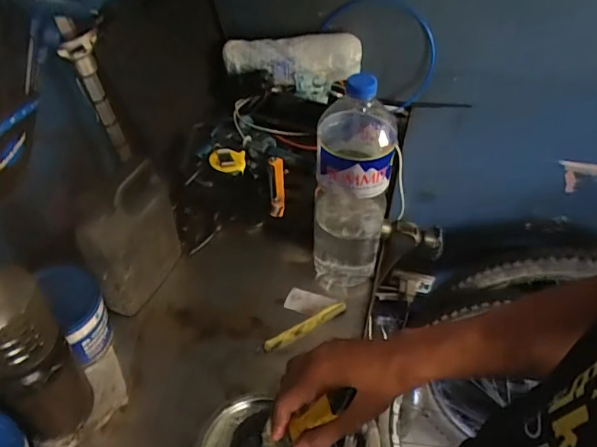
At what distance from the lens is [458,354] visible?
1.460 ft

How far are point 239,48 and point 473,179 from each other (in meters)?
0.565

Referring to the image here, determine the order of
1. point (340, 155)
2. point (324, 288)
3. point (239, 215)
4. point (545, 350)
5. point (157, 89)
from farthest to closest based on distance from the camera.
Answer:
point (157, 89)
point (239, 215)
point (324, 288)
point (340, 155)
point (545, 350)

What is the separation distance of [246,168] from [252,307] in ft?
0.739

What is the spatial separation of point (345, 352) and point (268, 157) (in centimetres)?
38.8

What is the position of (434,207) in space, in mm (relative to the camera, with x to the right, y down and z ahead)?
(321, -37, 1123)

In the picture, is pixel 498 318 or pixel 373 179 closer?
pixel 498 318

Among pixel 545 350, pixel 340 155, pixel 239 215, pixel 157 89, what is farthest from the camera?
pixel 157 89

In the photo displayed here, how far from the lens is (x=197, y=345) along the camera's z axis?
0.628 m

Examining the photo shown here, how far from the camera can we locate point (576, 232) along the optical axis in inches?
41.44

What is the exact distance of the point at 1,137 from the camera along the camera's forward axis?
464mm

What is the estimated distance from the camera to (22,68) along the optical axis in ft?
1.557

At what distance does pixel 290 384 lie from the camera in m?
0.469

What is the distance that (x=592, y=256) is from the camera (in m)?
0.939

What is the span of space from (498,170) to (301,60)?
47.5 cm

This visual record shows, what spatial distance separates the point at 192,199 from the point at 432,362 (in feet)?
1.495

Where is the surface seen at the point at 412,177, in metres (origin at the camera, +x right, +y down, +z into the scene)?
(0.256, -0.104, 1.067)

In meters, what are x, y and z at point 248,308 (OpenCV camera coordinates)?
(-0.070, 0.118, 0.664)

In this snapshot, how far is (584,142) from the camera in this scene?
0.882 meters

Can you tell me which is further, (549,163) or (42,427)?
(549,163)

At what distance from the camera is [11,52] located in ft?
1.465

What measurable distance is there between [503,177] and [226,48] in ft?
2.053
